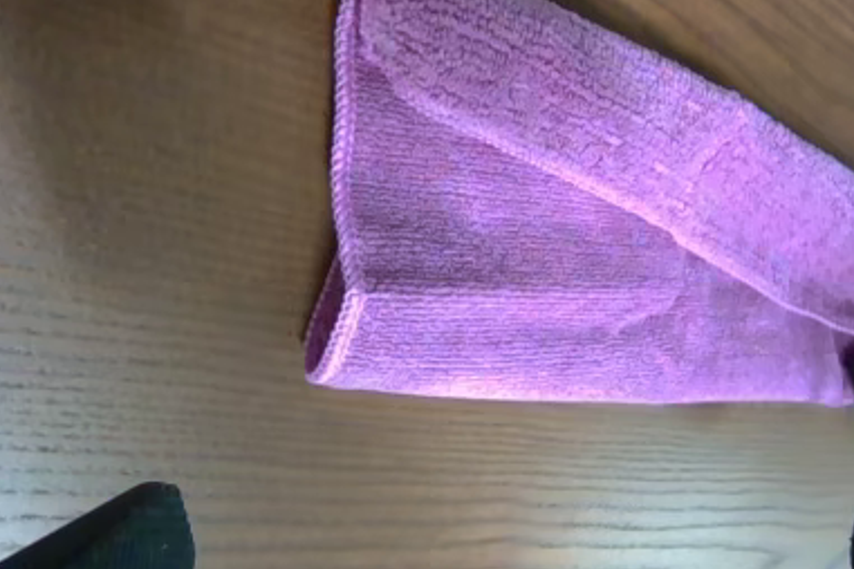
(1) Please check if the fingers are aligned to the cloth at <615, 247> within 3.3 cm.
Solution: No.
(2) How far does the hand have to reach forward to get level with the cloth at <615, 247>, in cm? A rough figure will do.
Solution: 16 cm.
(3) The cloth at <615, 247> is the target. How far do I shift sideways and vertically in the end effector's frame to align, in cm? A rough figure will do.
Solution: 4 cm to the right, then 4 cm down.
